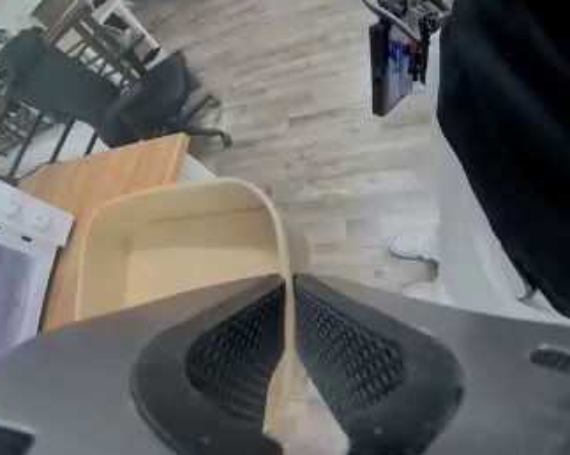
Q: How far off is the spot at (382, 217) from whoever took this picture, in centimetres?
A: around 103.6 centimetres
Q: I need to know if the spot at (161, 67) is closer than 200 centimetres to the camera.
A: yes
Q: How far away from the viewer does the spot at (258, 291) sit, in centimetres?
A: around 10.8 centimetres
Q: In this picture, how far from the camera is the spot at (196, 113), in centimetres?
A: around 159.5 centimetres
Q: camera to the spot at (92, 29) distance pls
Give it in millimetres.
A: around 1198 millimetres
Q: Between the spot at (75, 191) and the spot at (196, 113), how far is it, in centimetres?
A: around 117.6 centimetres
